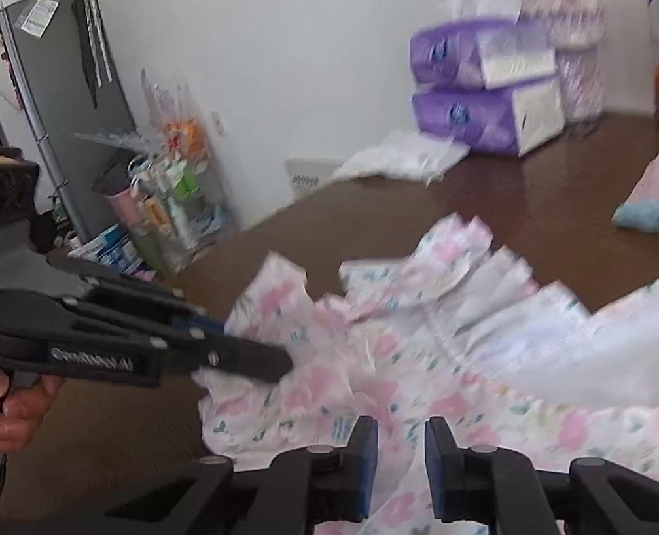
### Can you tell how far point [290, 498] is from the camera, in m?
0.072 meters

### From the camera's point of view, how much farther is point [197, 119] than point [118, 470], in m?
1.536 meters

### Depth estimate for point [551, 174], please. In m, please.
0.405 meters

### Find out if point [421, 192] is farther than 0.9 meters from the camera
no

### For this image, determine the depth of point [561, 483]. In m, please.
0.076 meters

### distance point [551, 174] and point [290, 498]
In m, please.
0.410 meters

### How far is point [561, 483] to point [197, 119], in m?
1.894 meters

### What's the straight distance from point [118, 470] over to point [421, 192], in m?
0.343 meters

